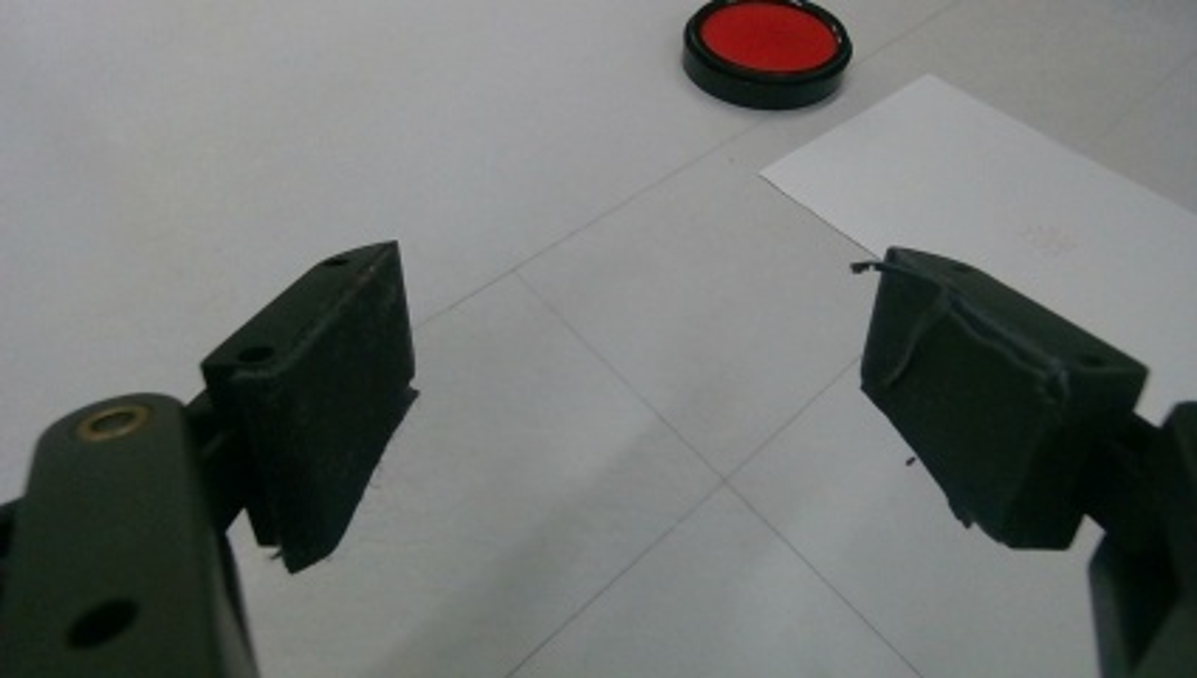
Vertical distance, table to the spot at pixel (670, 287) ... 0 centimetres
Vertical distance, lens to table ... 15 centimetres
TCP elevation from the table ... 6 centimetres
